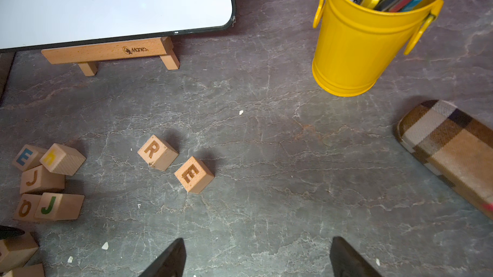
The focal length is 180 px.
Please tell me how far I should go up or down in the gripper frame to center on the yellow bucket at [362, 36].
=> For the arm to point straight at the yellow bucket, its up/down shift in the gripper's own frame is 0.098 metres up.
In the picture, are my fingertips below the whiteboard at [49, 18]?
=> Yes.
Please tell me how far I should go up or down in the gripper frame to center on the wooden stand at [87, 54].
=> For the arm to point straight at the wooden stand at [87, 54], its up/down shift in the gripper's own frame is 0.083 metres up.
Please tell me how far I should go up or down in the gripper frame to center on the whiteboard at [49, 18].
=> For the arm to point straight at the whiteboard, its up/down shift in the gripper's own frame is 0.125 metres up.
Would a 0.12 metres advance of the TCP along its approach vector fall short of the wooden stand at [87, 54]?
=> yes
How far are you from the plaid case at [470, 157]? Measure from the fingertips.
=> The separation between the fingertips and the plaid case measures 0.233 metres.
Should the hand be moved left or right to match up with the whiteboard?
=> To grasp the whiteboard, the jaws have to slide left.
